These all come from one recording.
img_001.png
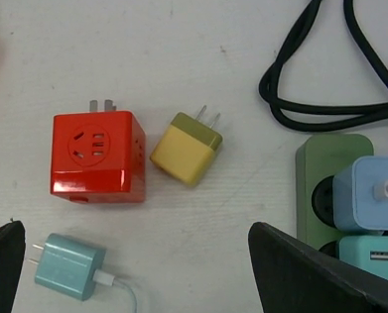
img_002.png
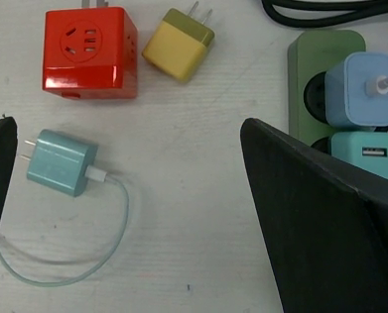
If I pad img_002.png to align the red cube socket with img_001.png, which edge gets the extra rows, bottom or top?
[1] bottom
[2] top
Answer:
[2]
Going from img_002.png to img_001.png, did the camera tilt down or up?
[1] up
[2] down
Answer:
[1]
